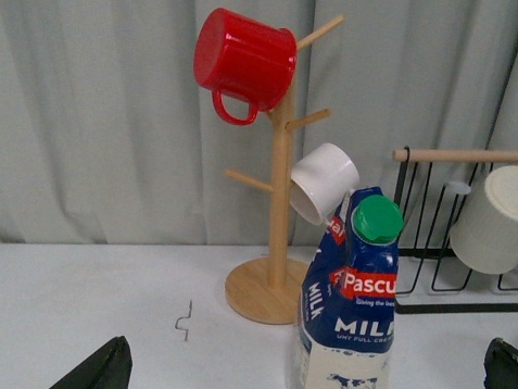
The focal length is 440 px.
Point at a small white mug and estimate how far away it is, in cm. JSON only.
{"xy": [324, 175], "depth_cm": 46.6}
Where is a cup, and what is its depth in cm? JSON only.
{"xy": [244, 59], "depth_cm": 35.5}
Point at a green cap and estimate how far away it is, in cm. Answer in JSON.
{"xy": [377, 221], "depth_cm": 27.2}
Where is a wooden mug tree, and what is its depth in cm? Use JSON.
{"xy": [262, 289], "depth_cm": 52.6}
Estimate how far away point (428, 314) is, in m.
0.513
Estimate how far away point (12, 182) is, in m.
0.555
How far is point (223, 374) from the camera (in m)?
0.427
